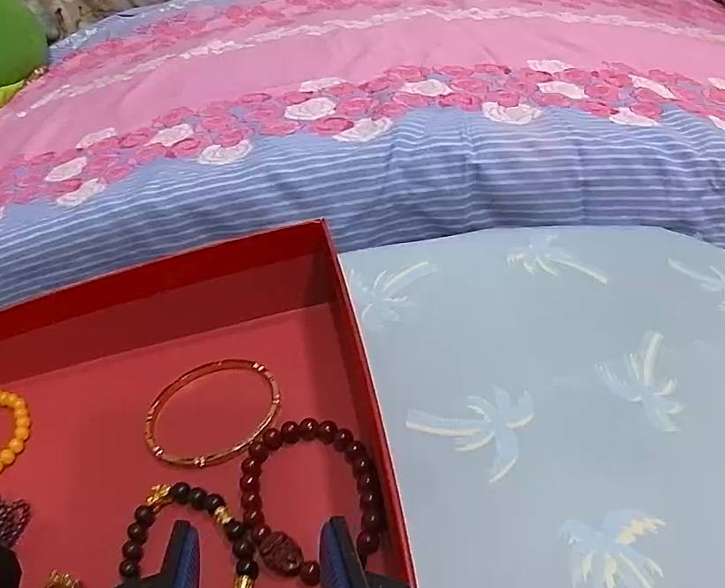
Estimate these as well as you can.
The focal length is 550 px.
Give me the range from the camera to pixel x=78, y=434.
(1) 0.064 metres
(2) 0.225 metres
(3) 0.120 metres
2
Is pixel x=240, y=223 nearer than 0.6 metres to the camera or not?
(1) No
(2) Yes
2
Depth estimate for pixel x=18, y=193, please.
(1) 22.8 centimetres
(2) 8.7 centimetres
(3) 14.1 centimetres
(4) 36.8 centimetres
4
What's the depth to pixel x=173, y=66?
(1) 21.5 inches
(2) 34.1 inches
1
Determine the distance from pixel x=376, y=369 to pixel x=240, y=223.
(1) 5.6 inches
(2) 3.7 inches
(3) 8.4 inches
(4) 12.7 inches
1
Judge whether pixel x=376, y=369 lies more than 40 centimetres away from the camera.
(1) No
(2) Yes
1
